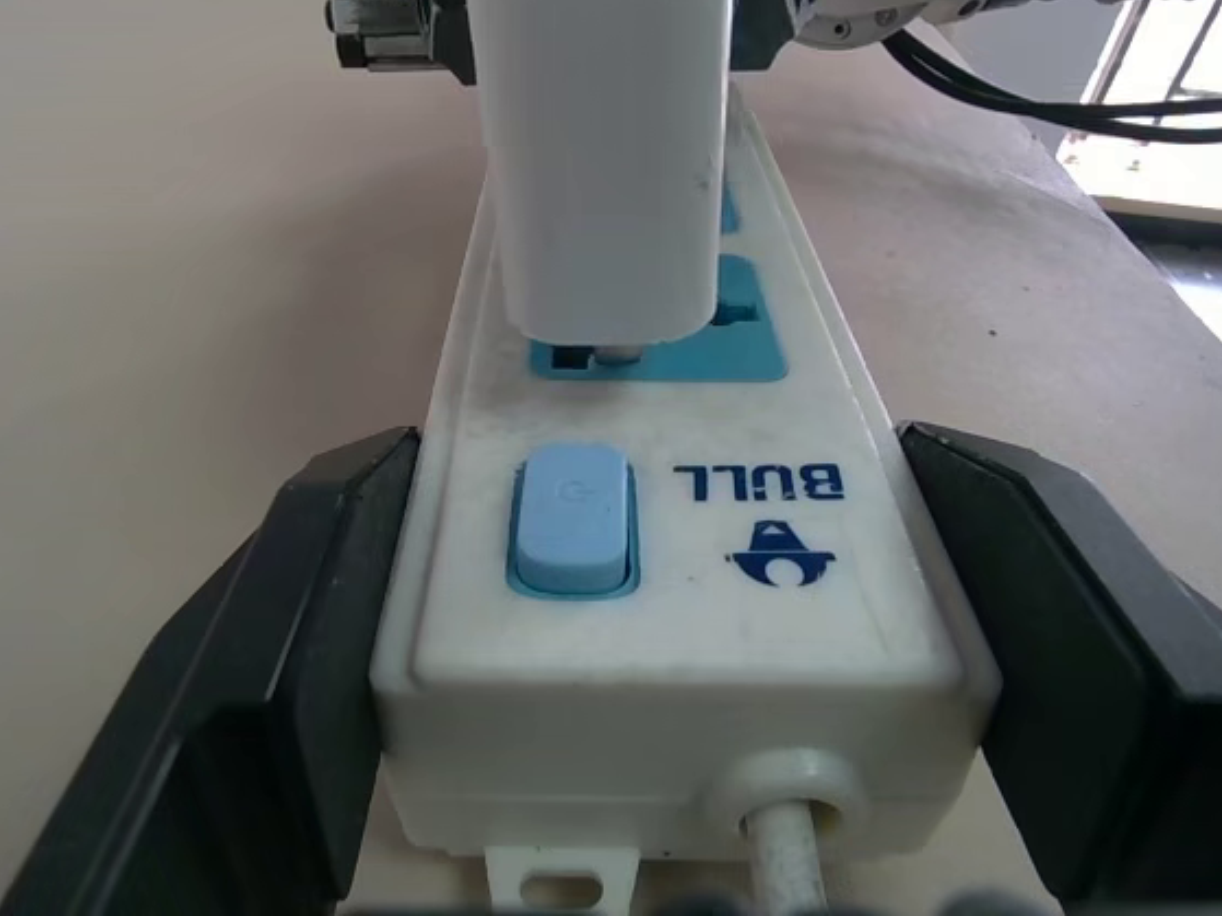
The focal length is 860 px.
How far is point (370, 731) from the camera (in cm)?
7.6
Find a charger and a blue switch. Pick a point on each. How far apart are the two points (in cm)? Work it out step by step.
Charger: at (606, 84), depth ≈ 7.4 cm
Blue switch: at (569, 519), depth ≈ 8.5 cm
Difference across the image ≈ 3.9 cm
Depth difference = 8.5 - 7.4 = 1.1 cm
Straight-line distance = √(difference across the image² + depth difference²) = √(3.9² + 1.1²) = 4.1 cm
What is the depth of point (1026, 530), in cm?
7.5
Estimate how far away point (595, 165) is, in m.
0.079
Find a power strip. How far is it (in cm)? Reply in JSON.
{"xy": [670, 608], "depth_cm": 8.0}
